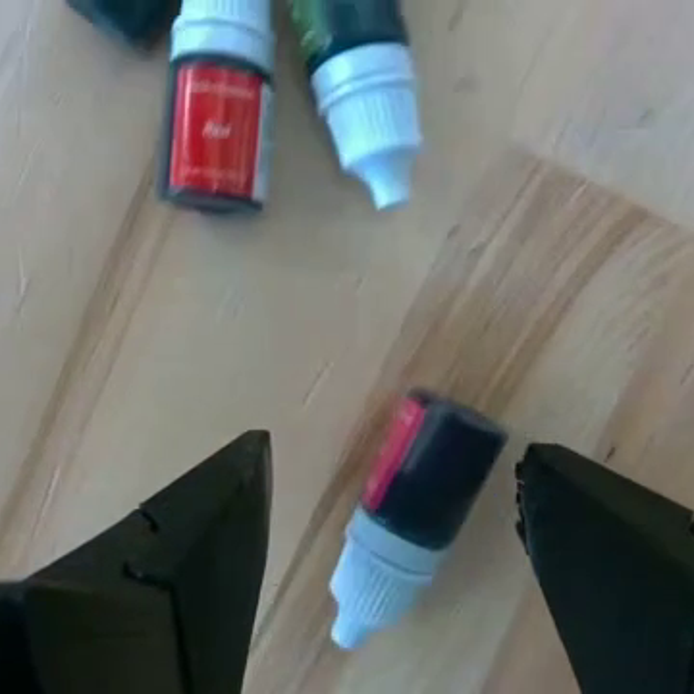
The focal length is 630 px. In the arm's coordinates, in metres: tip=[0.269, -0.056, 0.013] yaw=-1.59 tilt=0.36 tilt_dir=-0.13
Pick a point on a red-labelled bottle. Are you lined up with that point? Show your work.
Red-labelled bottle: pixel (216, 118)
Spot straight below the gripper: (402, 463)
Error right in the picture ≈ -0.031 m
Error up in the picture ≈ 0.058 m
Picture right, in the arm's axes = (cos(yaw), sin(yaw)) = (cos(-1.59), sin(-1.59)) = (-0.019, -1.000)
Picture up, in the arm's axes = (-sin(yaw), cos(yaw)) = (1.000, -0.019)
Move = error right × picture right + error up × picture up = -0.031 × (-0.019, -1.000) + 0.058 × (1.000, -0.019) = (0.059, 0.030) m
New position = tip + move = (0.269, -0.056) + (0.059, 0.030) = (0.328, -0.026) m
Distance to move = √(0.059² + 0.030²) = 0.066 m
Lined up (within 0.02 m)? 0.066 ≥ 0.02, so no
